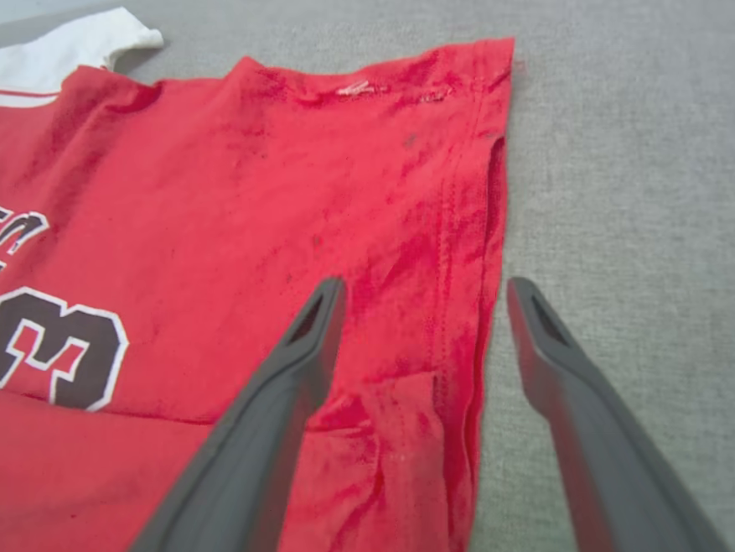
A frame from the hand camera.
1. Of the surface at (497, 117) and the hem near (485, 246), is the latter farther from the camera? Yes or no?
no
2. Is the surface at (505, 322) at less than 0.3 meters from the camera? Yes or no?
yes
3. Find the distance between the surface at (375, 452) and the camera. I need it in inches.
Approximately 5.1 inches.
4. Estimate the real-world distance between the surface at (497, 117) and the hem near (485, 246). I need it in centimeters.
Close to 6.4 centimeters.
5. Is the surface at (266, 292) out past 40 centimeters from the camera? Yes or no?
no
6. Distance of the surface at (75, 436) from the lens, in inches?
Maybe 6.4 inches.
